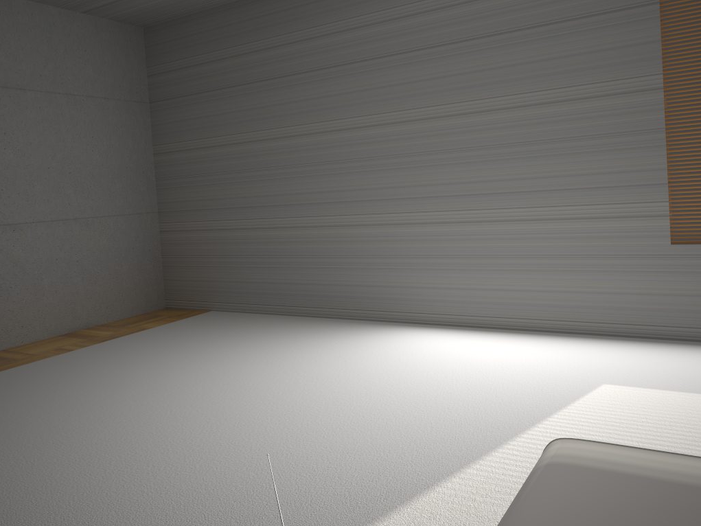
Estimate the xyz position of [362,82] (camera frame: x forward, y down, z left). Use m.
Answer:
(5.23, -1.58, -0.10)

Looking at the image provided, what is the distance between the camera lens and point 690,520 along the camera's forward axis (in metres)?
1.19

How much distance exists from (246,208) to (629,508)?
522 cm

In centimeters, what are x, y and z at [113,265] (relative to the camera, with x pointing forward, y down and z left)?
(632, 2, 246)

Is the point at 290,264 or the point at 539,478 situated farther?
the point at 290,264

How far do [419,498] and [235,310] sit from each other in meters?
4.25

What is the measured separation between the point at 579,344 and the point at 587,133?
1.51 metres

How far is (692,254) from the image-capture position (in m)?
4.11

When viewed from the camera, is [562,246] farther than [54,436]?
Yes

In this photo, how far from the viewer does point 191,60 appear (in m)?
6.24

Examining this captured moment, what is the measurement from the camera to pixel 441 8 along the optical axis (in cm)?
476

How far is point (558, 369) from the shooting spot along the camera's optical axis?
3.80 m

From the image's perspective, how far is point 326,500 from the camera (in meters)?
2.42

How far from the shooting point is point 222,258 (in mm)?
6375

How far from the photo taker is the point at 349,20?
521 centimetres

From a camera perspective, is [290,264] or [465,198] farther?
[290,264]

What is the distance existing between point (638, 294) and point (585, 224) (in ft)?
1.99

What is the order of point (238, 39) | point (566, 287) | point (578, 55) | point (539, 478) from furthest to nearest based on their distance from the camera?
point (238, 39), point (566, 287), point (578, 55), point (539, 478)

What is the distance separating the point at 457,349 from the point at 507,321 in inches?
27.0

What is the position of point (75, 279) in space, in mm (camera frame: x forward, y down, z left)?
(5961, 154, 2684)

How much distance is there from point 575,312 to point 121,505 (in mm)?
3369

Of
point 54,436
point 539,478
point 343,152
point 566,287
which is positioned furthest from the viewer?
point 343,152

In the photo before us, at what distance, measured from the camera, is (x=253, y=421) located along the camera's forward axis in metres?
3.30
